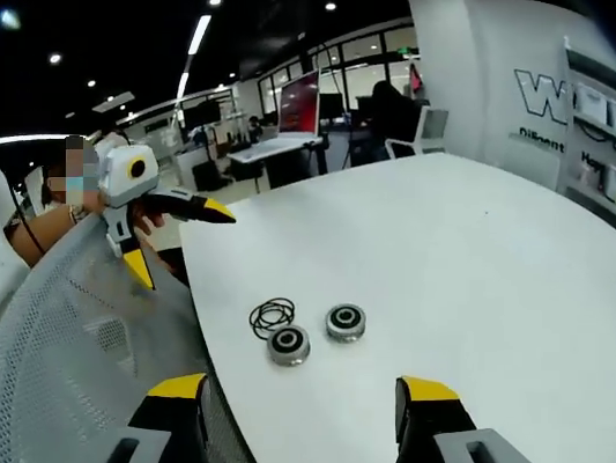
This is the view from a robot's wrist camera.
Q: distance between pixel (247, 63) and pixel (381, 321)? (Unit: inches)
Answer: Measured point to point, pixel (247, 63) and pixel (381, 321) are 197.5 inches apart.
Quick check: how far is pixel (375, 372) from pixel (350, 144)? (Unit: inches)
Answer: The straight-line distance between pixel (375, 372) and pixel (350, 144) is 81.9 inches.
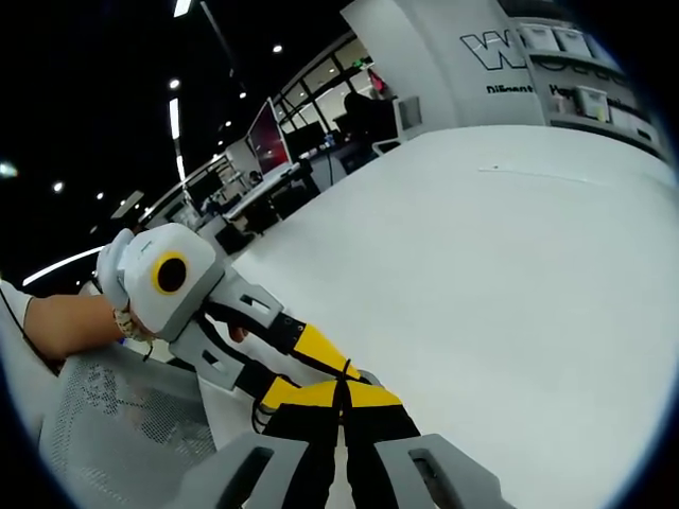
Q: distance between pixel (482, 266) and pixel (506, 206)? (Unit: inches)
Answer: Measured point to point, pixel (482, 266) and pixel (506, 206) are 5.0 inches apart.
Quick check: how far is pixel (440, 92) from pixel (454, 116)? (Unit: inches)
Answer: The straight-line distance between pixel (440, 92) and pixel (454, 116) is 9.4 inches.
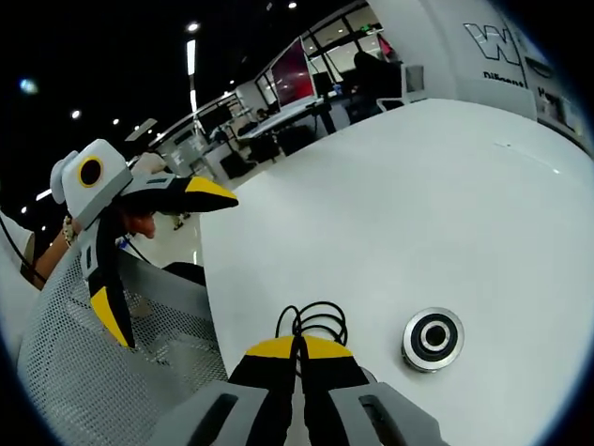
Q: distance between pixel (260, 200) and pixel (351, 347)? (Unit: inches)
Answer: Measured point to point, pixel (260, 200) and pixel (351, 347) are 12.0 inches apart.
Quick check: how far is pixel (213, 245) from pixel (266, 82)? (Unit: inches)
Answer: The straight-line distance between pixel (213, 245) and pixel (266, 82) is 203.5 inches.
